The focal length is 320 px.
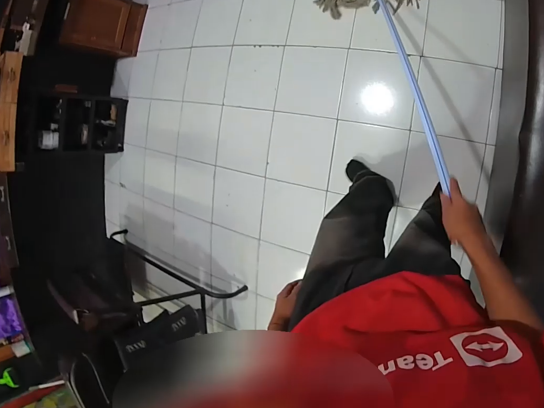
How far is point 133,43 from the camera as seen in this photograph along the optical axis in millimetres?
1878

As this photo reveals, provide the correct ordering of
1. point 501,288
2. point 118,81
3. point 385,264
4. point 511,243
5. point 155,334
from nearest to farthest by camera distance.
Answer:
point 501,288 → point 385,264 → point 511,243 → point 155,334 → point 118,81

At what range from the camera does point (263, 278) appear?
1577mm

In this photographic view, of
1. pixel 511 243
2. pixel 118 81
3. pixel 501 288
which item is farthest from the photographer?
pixel 118 81

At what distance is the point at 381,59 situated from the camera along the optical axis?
44.55 inches

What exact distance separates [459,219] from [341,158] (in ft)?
2.765

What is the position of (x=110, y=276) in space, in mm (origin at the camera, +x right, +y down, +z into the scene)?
(-951, 426, 1669)

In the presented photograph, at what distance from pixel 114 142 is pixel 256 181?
1.119 m

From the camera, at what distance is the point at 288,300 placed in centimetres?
63.2

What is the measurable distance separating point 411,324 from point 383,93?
1.041 meters

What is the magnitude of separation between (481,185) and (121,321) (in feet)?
4.989

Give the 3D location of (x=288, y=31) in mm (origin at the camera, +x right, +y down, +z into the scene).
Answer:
(41, -775, 1322)

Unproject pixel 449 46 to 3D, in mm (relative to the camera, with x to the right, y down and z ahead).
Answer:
(648, -597, 975)

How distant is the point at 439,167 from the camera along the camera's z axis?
22.28 inches

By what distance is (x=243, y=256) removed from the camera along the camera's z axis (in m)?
1.642

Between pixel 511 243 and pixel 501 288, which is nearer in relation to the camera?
pixel 501 288

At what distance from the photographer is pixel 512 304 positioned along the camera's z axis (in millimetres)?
323

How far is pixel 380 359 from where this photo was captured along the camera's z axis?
289 millimetres

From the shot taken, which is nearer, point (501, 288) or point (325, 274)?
point (501, 288)

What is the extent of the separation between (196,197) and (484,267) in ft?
5.106

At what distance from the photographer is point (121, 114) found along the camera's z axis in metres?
2.001

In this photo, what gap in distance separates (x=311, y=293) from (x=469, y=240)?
27.9cm

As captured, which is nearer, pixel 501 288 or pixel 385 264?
pixel 501 288
